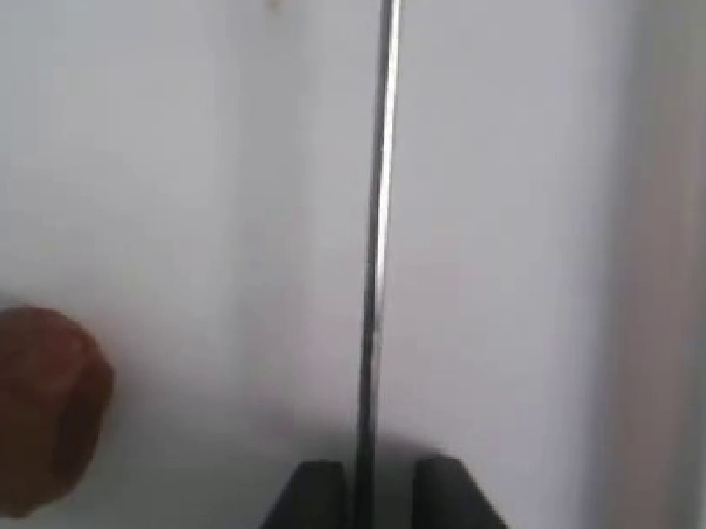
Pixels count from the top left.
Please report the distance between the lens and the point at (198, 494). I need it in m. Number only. 0.127
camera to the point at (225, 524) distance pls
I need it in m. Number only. 0.128
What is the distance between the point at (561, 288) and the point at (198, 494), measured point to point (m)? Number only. 0.061
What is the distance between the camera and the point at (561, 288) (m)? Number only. 0.112
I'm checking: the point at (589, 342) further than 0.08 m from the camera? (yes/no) yes
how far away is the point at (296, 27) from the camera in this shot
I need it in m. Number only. 0.108
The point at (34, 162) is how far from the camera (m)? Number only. 0.118
